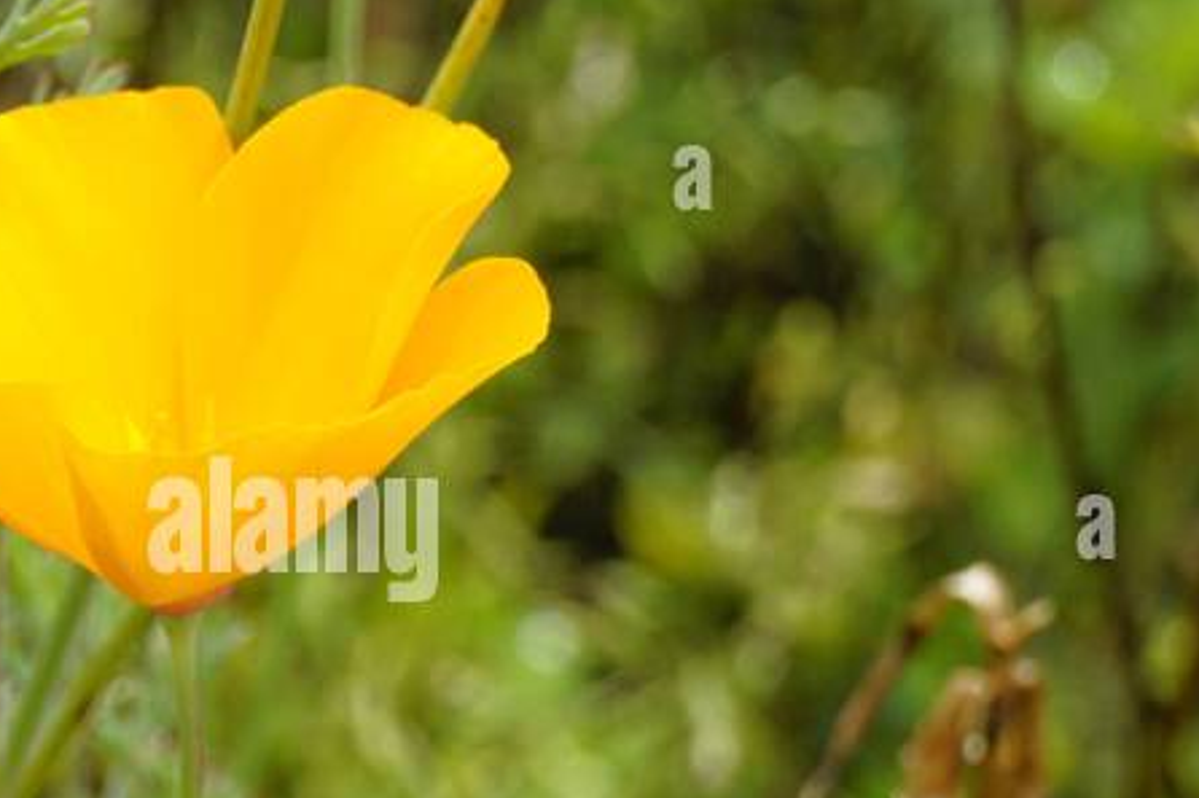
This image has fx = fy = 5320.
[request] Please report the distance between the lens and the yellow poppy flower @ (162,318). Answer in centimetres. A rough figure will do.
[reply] Roughly 44 cm
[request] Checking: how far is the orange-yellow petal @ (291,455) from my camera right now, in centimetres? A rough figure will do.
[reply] Roughly 40 cm
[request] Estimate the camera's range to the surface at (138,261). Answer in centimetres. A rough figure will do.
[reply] Roughly 44 cm
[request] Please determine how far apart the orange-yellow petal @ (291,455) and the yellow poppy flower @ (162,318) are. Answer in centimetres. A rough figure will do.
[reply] Roughly 4 cm
